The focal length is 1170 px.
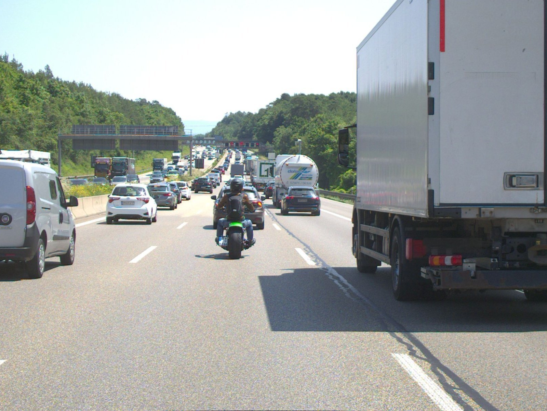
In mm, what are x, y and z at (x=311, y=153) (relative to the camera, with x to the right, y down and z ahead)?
(2347, -3147, 72169)

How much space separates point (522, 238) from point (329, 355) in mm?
4907

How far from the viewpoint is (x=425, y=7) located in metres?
13.0

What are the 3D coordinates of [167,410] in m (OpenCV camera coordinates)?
(-0.72, 1.38, 7.96)

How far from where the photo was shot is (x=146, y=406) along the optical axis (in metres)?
7.99

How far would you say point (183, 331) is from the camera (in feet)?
39.8

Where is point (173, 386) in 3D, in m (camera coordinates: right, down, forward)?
(-0.75, 1.36, 8.85)

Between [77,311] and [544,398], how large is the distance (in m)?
6.86

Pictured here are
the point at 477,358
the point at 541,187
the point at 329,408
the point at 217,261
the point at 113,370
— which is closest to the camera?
the point at 329,408

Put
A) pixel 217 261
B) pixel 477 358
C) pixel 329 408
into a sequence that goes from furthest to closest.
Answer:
pixel 217 261, pixel 477 358, pixel 329 408

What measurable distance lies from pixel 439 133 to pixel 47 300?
5721mm

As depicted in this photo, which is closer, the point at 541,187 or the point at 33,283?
the point at 541,187

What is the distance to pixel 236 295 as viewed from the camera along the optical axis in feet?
52.8

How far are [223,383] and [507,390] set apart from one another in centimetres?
215

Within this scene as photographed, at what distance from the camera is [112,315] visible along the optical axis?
13503 millimetres

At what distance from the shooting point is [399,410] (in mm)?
8051

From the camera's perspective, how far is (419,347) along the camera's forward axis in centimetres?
1153

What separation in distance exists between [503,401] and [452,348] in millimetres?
2804

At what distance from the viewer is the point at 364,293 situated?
55.3ft

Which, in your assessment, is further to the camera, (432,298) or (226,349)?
(432,298)

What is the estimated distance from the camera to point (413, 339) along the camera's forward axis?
11907 millimetres

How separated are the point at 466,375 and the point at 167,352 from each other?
269 centimetres

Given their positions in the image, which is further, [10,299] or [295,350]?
[10,299]
